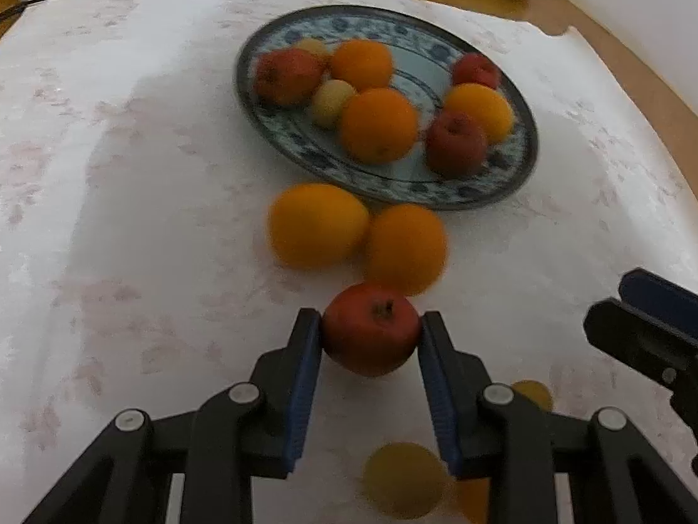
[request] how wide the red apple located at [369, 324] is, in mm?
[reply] approx. 28 mm
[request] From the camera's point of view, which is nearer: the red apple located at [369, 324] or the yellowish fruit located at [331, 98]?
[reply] the red apple
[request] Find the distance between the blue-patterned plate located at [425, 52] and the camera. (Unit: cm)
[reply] approx. 24.8 cm
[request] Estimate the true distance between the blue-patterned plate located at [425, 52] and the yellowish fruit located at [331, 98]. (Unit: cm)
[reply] approx. 11.3 cm
